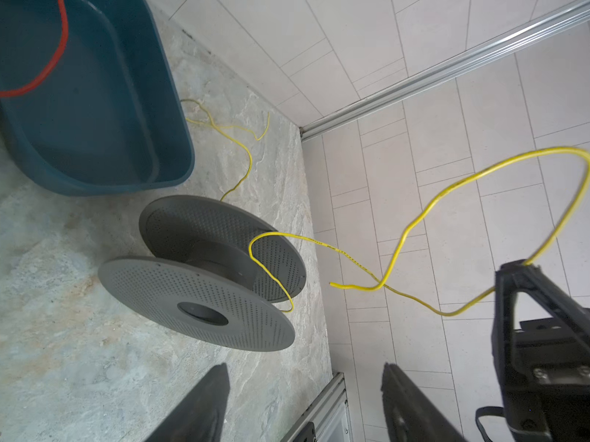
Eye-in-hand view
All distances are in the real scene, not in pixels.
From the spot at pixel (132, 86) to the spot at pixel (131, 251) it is 20.9 cm.
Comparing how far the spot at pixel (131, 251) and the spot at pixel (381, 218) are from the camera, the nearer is the spot at pixel (131, 251).
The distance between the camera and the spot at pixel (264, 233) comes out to 25.0 cm.
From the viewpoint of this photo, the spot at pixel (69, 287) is 25.6 cm away.
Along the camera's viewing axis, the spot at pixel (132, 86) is 35.4 cm out.
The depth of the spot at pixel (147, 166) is 35.0 cm.
